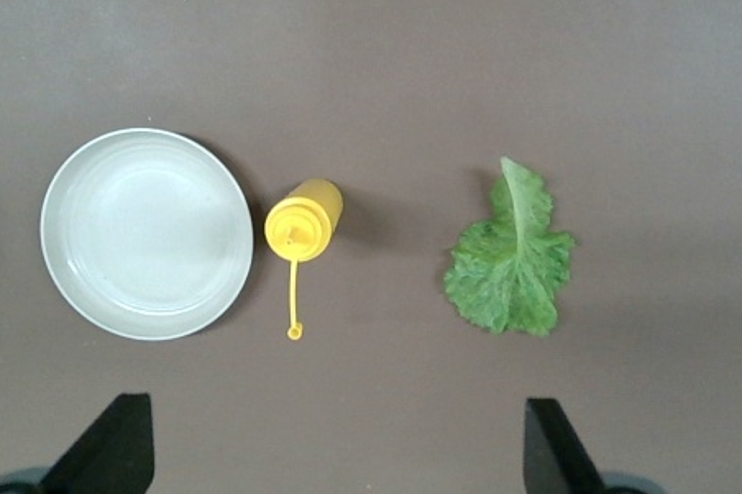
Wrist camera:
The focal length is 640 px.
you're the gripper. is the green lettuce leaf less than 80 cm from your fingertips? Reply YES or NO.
YES
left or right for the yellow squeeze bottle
left
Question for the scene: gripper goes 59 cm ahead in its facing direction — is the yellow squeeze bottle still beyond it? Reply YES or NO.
NO
